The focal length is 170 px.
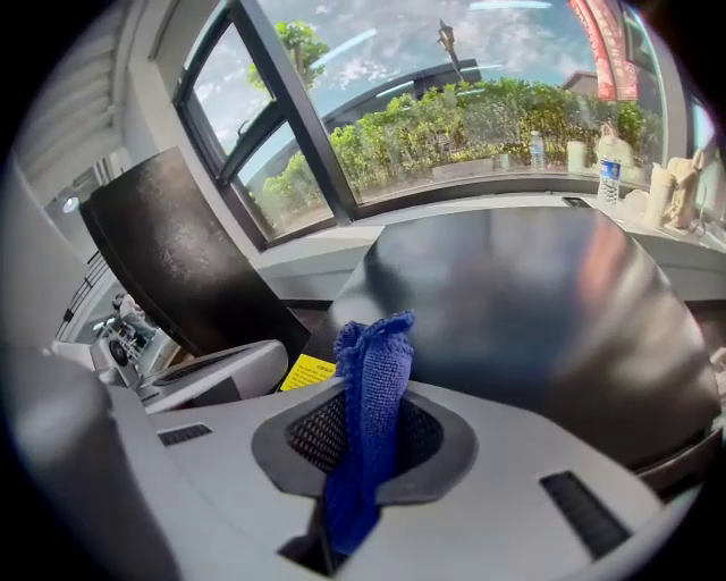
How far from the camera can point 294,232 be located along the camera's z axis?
1.060 meters

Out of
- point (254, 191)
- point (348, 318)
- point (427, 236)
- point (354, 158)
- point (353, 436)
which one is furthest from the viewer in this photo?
point (254, 191)

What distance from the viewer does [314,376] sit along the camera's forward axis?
0.142m

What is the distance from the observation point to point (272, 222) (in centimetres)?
118.9

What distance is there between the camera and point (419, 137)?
0.543 meters

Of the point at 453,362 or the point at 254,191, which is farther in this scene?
the point at 254,191

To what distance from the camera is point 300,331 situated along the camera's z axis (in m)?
0.850

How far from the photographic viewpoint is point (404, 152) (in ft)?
1.989

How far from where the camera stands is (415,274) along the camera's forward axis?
0.655 feet

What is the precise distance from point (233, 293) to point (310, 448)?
0.718 m

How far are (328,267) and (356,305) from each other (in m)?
0.556

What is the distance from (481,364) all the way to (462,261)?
0.124m

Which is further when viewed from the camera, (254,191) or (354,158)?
(254,191)

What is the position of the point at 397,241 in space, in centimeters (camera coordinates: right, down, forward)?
(4.8, -8.8, 27.8)

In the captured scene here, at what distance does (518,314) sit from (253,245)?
1615 mm

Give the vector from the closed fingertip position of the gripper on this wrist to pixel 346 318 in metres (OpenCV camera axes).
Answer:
(-0.018, -0.026, 0.082)

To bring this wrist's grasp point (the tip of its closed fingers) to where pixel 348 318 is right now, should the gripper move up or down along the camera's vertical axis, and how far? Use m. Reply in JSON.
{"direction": "up", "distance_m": 0.026}

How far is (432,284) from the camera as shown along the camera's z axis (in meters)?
0.177

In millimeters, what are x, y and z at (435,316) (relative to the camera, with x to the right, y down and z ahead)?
(60, 20, 148)

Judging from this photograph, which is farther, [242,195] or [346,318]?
[242,195]

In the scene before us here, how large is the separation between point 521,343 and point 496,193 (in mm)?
692

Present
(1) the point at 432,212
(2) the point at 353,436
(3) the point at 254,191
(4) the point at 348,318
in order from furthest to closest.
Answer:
(3) the point at 254,191 → (1) the point at 432,212 → (4) the point at 348,318 → (2) the point at 353,436

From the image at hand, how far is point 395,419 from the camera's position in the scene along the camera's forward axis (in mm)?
75

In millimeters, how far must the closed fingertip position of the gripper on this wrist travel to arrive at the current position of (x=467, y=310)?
107

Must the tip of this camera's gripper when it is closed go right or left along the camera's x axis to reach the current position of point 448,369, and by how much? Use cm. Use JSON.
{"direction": "right", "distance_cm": 6.4}

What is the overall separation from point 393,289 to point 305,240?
910 mm

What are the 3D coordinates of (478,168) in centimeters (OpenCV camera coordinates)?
(45.0, -51.8, 54.3)
